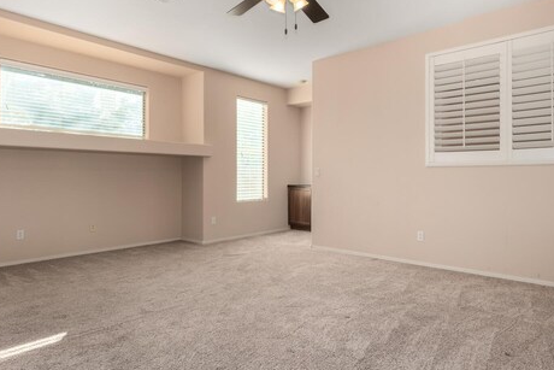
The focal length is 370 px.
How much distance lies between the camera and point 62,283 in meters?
3.92

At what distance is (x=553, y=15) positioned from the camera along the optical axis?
3.55m

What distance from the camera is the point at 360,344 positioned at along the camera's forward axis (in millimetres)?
2463

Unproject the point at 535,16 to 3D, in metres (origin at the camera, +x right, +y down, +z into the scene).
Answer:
(2.66, -1.73, 3.65)

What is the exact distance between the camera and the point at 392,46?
15.6 feet

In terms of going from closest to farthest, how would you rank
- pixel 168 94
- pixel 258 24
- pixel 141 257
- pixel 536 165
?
pixel 536 165, pixel 258 24, pixel 141 257, pixel 168 94

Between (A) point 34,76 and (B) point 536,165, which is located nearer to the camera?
(B) point 536,165

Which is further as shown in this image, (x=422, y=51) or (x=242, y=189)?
(x=242, y=189)

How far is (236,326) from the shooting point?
2790 mm

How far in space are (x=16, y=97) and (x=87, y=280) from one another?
2537 mm

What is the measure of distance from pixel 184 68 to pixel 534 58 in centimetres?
469

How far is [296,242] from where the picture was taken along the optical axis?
615cm

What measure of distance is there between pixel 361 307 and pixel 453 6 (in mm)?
3206

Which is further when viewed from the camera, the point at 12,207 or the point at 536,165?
the point at 12,207

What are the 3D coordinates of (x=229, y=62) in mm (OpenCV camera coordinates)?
(-745, -1945, 5815)

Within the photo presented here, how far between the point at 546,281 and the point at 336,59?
12.4ft

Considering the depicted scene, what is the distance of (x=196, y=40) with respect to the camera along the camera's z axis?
4874mm

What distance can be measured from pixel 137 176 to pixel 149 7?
283 centimetres

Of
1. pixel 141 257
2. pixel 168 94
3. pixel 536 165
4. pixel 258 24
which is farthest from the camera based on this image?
pixel 168 94

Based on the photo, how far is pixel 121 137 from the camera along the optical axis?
16.8 ft

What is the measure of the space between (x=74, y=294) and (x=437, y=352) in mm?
3162

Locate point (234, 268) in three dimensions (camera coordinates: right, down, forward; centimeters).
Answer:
(-51, 100, 453)

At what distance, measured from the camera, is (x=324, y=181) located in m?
5.57
